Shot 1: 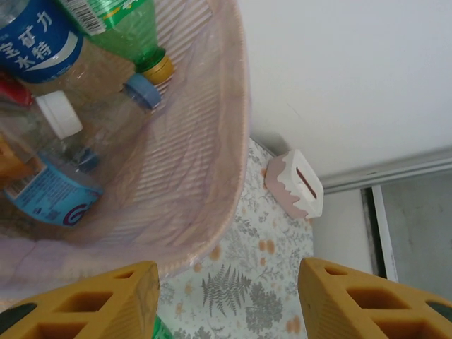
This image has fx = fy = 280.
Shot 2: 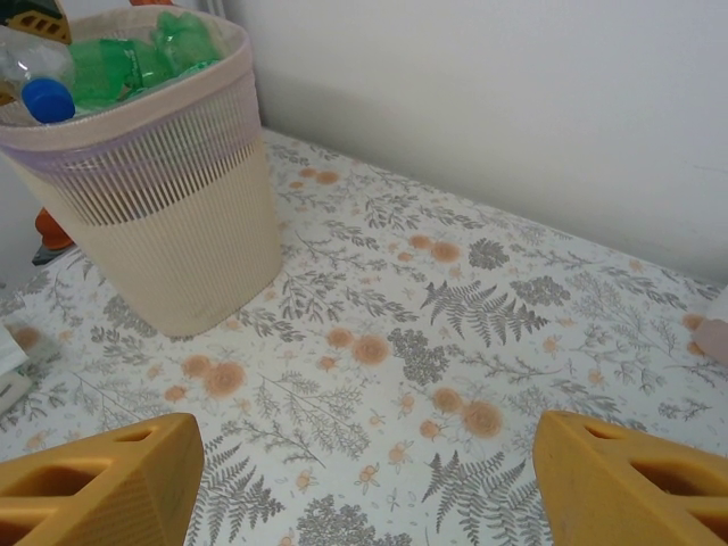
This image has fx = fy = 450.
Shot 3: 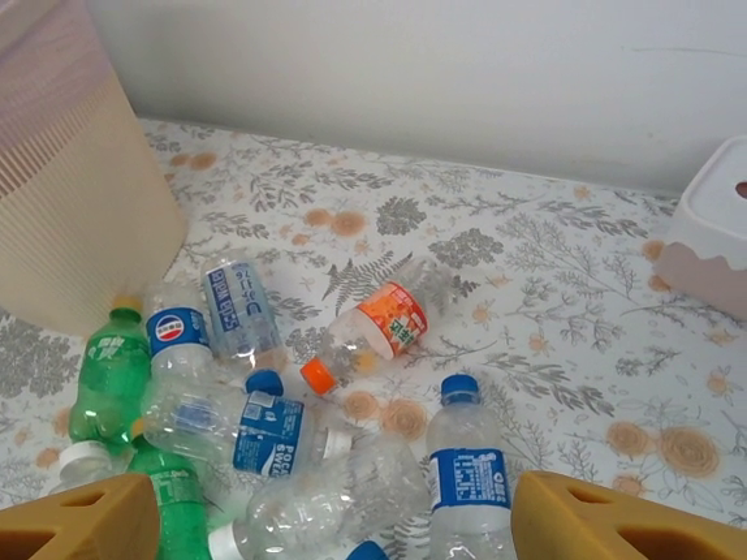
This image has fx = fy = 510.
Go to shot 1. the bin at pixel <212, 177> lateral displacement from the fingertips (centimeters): 1 left
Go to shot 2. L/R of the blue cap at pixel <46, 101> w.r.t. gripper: left
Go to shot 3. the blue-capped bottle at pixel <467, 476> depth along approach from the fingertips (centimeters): 20
